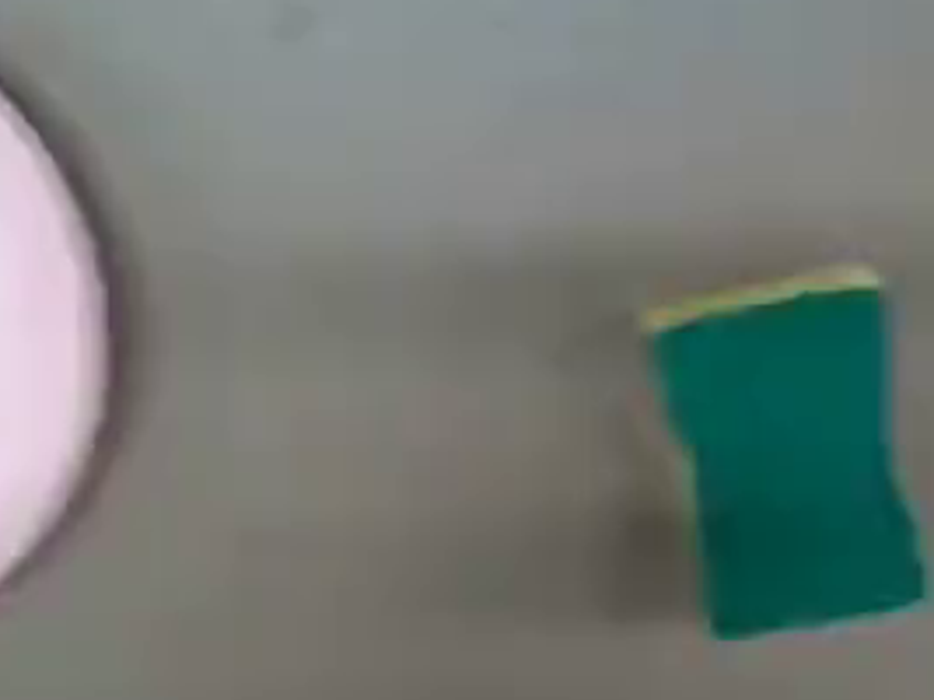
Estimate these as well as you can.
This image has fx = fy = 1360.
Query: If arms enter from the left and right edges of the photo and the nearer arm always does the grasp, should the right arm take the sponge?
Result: yes
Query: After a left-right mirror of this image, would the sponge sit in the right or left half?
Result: left
